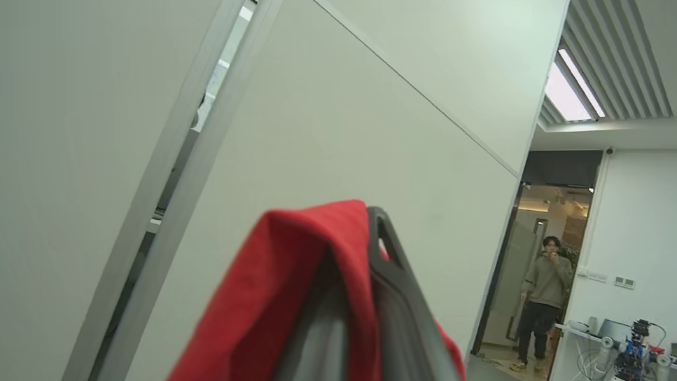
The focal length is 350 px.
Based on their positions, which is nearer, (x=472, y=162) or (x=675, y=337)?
(x=472, y=162)

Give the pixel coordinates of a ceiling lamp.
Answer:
(573, 86)

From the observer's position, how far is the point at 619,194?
3.206 metres

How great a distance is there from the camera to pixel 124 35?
1.576 feet

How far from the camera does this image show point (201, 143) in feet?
1.820

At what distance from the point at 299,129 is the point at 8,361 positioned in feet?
1.778

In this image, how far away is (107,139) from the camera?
0.485 m

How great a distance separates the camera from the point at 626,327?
2.816 meters

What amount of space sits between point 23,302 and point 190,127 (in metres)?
0.322

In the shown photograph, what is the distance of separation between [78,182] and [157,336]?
0.875 feet

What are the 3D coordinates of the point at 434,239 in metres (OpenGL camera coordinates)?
(0.266, -0.136, -0.937)

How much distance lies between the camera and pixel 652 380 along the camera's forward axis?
2.029 m

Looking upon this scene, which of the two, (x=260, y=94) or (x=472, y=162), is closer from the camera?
(x=260, y=94)

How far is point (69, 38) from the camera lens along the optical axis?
0.445 m

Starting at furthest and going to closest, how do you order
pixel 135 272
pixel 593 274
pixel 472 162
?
1. pixel 593 274
2. pixel 472 162
3. pixel 135 272

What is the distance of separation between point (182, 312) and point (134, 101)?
340 mm

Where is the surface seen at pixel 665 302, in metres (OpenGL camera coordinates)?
(2.758, -0.951, -2.691)

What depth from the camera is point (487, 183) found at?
106.8 cm
